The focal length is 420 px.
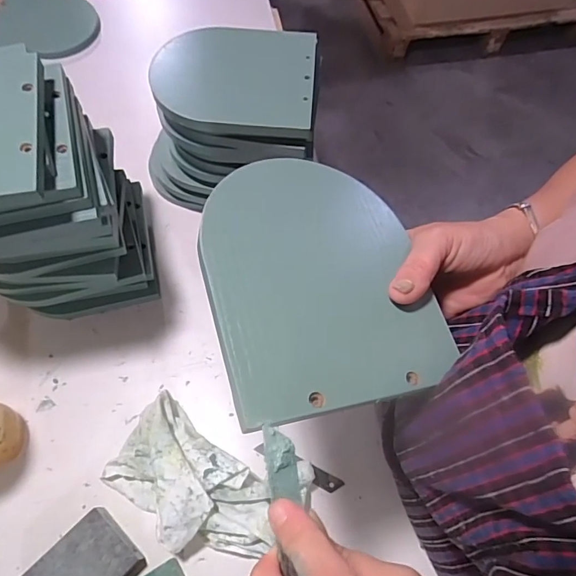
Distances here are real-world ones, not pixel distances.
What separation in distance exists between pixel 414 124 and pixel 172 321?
6.291ft

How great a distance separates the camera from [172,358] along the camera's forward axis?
0.499m

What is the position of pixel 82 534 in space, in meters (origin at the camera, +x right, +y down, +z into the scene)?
(-0.199, 0.239, 0.378)

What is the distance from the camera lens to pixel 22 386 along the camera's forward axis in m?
0.477

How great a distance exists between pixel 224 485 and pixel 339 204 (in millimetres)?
273

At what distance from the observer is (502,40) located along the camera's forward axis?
97.02 inches

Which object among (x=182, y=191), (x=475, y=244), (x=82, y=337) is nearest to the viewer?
(x=475, y=244)

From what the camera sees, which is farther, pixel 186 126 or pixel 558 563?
pixel 186 126

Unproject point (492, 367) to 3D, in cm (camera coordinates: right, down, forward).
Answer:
(10.3, 4.2, 21.1)

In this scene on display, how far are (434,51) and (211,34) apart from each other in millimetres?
2231

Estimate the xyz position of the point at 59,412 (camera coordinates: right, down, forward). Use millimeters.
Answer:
(-261, 143, 465)

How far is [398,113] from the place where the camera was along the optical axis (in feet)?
7.035

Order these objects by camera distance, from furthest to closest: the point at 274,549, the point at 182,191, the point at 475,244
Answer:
the point at 182,191, the point at 475,244, the point at 274,549

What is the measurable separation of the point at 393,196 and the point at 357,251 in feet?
5.614

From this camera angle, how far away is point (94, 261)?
463mm

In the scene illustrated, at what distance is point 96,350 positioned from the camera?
1.668 feet

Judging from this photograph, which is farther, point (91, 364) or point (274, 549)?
point (91, 364)

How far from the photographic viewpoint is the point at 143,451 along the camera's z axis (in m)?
0.419

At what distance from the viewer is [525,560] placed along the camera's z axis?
0.199m

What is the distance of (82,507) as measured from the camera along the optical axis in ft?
1.350

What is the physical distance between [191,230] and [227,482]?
346mm

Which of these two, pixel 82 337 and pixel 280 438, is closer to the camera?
pixel 280 438

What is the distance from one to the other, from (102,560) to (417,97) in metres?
2.310
